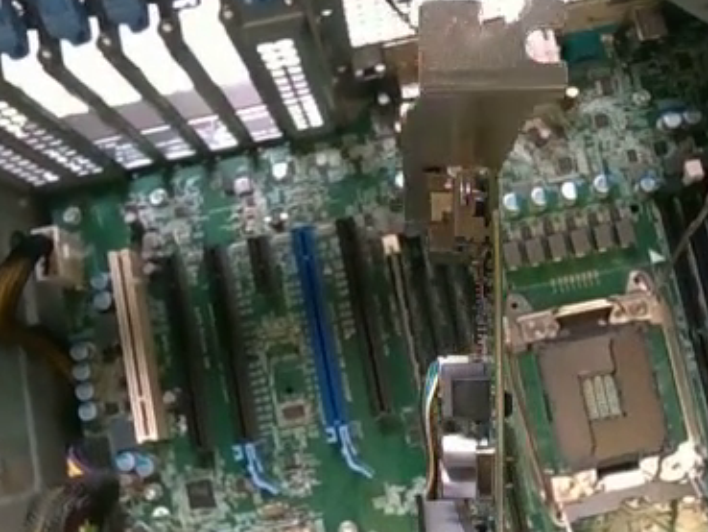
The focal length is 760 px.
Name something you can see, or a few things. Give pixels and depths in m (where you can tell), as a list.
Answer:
- green motherboard (279, 411): 0.338 m
- thin gpu (459, 411)
- empty square processor socket (607, 404): 0.324 m

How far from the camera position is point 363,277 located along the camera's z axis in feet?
1.12

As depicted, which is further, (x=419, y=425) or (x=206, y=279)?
(x=206, y=279)

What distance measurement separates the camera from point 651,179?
0.33 metres

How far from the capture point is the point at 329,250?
0.35 m

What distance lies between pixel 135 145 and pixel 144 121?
0.077 feet

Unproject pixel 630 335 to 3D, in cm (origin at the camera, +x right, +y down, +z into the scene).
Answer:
(12.2, 3.1, 32.6)

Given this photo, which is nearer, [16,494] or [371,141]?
[16,494]

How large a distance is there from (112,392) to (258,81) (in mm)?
157

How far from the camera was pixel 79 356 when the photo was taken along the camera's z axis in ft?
1.13

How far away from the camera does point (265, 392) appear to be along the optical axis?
0.34 metres

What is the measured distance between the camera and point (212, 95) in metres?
0.30

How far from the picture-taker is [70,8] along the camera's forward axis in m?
0.24

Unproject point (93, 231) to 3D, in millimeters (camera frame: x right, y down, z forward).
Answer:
(-122, -16, 361)

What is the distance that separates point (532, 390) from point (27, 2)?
242 millimetres

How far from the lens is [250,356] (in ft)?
1.13

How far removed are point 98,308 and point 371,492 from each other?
0.487 feet
